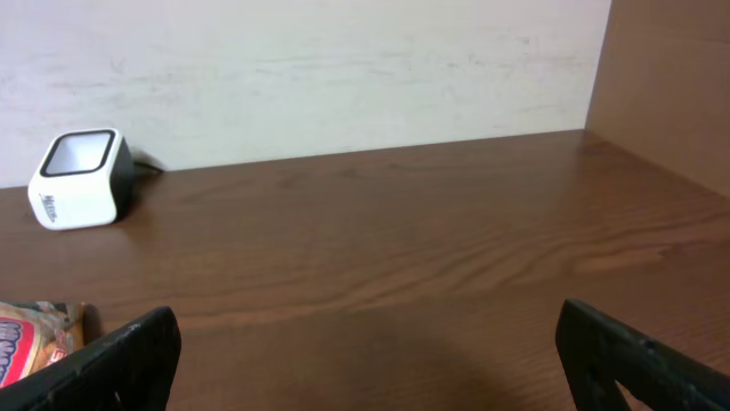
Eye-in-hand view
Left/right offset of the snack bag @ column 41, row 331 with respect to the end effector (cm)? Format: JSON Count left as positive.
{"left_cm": 22}
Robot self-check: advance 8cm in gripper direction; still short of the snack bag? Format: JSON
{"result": true}
